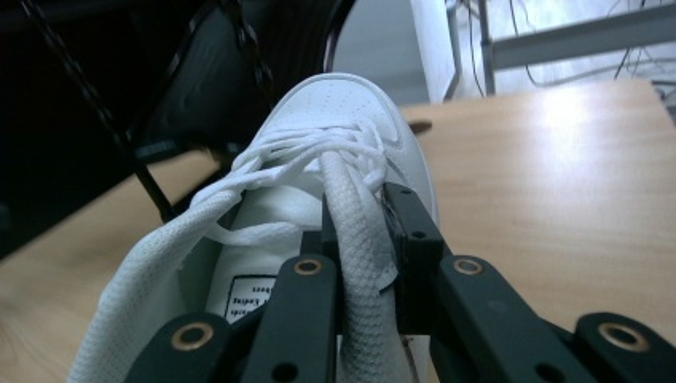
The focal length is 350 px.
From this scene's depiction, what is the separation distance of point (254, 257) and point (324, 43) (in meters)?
0.26

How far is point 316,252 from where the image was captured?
0.09m

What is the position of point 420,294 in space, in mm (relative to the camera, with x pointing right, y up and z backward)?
(19, -23, -78)

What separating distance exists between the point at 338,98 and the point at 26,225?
0.70m

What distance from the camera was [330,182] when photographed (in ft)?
0.31

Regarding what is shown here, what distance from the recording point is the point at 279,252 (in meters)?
0.14

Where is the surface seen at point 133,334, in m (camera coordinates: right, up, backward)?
(-0.048, -0.033, -0.080)

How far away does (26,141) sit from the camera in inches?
24.47

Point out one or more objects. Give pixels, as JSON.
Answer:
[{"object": "table shoe", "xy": [254, 296]}]

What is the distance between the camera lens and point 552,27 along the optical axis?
1447 millimetres

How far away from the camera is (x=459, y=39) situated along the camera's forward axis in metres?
2.40

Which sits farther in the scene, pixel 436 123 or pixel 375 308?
pixel 436 123

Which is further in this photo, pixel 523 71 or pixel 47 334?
pixel 523 71

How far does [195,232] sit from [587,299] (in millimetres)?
217

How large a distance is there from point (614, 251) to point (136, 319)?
26.2 centimetres

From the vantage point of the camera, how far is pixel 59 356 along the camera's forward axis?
302 millimetres

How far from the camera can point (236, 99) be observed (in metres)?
0.35

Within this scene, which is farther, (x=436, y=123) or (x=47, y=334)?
(x=436, y=123)
